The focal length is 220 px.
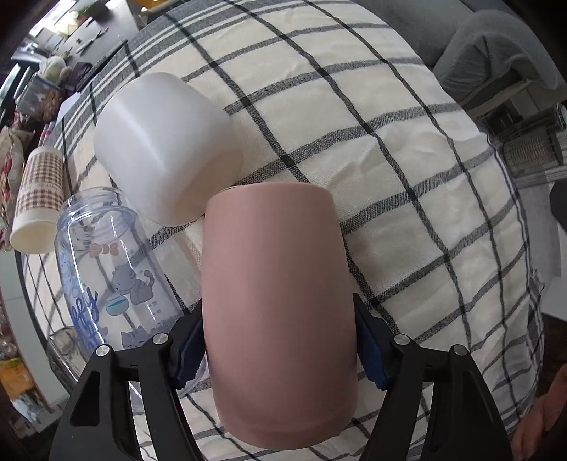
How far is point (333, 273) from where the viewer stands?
86 millimetres

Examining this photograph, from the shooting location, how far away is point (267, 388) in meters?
0.07

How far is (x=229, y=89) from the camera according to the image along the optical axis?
12.7 centimetres

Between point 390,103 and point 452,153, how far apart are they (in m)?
0.06

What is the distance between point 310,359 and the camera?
0.07 meters

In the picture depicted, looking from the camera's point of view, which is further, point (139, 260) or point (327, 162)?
point (327, 162)

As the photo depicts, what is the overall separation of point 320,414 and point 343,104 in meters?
0.18

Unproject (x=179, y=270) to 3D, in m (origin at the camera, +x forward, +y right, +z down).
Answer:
(0.134, -0.068, 0.019)

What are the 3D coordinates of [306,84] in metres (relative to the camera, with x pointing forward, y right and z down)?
(0.124, 0.018, -0.110)

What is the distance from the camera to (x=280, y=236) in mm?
79

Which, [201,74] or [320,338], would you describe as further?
[201,74]

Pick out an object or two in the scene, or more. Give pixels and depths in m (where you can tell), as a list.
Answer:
- checked paper cup (39,199)
- pink cup (276,305): 0.074 m
- checked tablecloth (408,170): 0.122 m
- white cup (167,145): 0.078 m

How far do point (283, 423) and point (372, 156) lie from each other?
15.2 cm

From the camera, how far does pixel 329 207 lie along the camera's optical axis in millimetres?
93

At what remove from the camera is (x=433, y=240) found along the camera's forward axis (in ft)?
0.40

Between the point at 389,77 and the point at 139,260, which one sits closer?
the point at 139,260

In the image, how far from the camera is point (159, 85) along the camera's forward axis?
7.5 centimetres

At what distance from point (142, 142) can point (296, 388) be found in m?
0.12
